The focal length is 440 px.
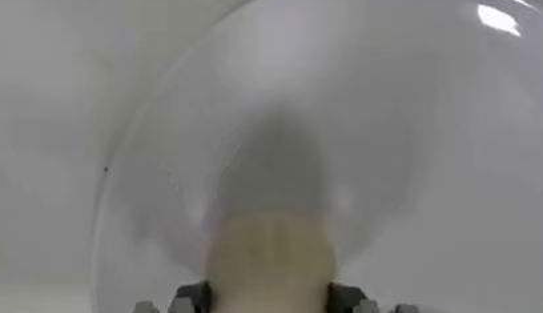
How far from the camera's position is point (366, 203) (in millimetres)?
247

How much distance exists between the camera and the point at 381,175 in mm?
248

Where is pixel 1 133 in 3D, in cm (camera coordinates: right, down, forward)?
(-14.9, -1.2, 23.2)

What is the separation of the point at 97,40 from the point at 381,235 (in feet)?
0.629

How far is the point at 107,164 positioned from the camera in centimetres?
23.6

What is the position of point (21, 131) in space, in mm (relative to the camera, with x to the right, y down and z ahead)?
(-138, -14, 233)

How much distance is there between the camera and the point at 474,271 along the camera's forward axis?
251 millimetres

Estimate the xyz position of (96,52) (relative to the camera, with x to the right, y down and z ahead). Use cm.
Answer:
(-9.7, -5.7, 24.1)

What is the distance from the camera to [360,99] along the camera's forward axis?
249 mm

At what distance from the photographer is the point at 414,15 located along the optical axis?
0.254 m

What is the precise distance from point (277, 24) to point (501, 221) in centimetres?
16.9

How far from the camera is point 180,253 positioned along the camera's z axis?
0.772 ft

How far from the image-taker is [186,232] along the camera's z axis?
236 millimetres

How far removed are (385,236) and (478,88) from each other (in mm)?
99

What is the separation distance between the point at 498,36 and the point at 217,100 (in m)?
0.164

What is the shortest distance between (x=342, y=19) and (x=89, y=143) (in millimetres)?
156

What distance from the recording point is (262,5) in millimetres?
244

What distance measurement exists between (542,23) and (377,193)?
137 millimetres
